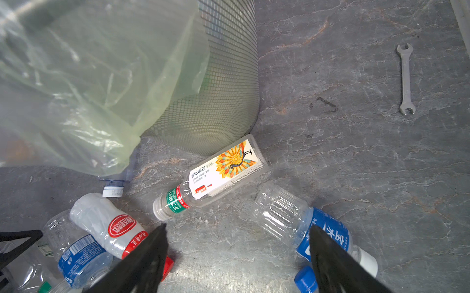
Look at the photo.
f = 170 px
Q1. Please report the distance between the fingertips and the spanner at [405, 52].
A1. 43.0 centimeters

Q2. Gripper needs to go left or right to reach the sunflower-label bottle at [213, 178]?
A2. left

Q3. In the direction the gripper is pointing, how far off is the sunflower-label bottle at [213, 178]?
A3. 14.0 centimeters

Q4. What's the spacing between the jaw tips and the white-capped bottle at [284, 215]?
A4. 14.9 centimeters

